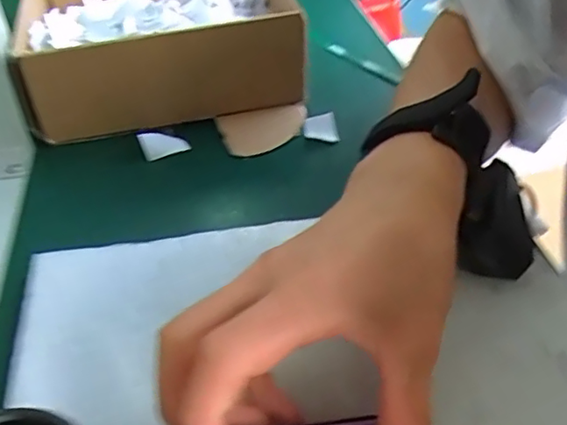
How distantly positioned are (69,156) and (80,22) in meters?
0.114

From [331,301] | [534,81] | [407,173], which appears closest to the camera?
[331,301]

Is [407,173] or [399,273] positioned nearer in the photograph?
[399,273]

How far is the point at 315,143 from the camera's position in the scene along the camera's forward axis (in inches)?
16.22

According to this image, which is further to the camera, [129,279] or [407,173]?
[129,279]

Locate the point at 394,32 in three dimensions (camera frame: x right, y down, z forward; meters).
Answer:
(0.281, -0.458, 1.524)

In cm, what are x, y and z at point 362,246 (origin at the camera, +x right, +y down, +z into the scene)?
(2.9, 1.2, 22.1)

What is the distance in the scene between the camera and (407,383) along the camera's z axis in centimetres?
21.9

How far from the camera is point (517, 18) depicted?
1.071 ft

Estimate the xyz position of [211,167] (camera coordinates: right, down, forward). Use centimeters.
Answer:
(-5.0, -3.1, 40.4)

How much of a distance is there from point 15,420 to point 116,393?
6.8cm

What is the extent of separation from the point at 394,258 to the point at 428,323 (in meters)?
0.028

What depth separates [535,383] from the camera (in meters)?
0.260

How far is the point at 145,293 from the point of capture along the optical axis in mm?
298

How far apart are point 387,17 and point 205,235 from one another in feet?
4.172

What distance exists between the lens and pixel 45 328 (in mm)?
281

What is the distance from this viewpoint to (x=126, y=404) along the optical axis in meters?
0.253

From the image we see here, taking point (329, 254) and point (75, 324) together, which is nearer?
point (329, 254)

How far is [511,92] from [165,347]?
245 millimetres

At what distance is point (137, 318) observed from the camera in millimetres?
289

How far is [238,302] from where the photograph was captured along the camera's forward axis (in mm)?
207

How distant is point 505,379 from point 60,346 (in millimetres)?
199

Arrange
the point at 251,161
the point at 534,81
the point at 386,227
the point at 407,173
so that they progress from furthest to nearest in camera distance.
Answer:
the point at 251,161, the point at 534,81, the point at 407,173, the point at 386,227
